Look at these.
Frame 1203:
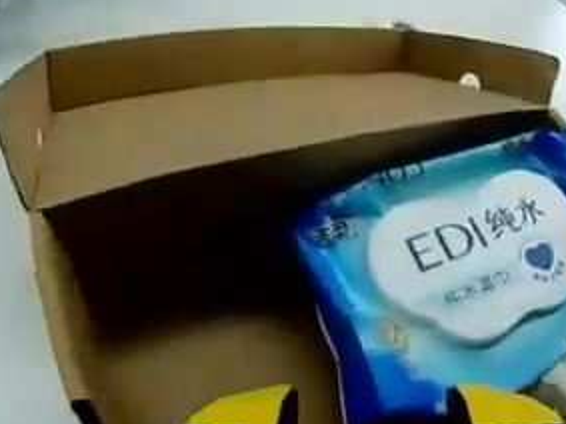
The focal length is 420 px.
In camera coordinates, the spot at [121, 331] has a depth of 19 cm.
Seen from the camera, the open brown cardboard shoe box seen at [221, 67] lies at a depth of 28 cm.
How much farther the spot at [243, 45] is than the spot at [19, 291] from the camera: 9 cm.
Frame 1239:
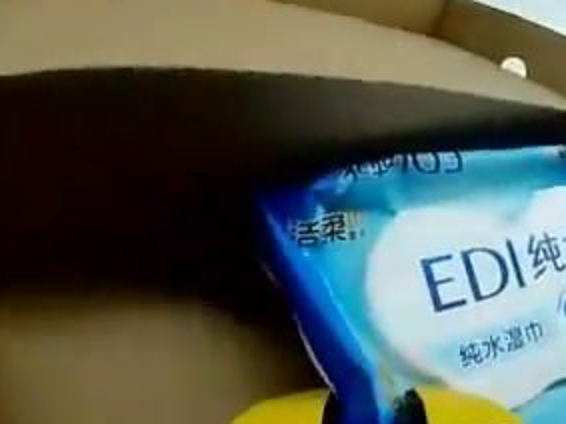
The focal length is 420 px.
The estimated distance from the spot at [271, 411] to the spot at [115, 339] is 6 cm.
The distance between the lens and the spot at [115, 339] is 13 cm.
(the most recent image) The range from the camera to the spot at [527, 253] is 13 cm.
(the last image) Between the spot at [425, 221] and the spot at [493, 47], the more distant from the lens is the spot at [493, 47].
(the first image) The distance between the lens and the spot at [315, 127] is 18 cm.
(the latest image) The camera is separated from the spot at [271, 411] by 10 cm.
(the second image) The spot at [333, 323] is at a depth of 11 cm.
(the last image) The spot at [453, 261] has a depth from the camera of 12 cm.
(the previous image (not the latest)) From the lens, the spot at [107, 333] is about 19 cm away.
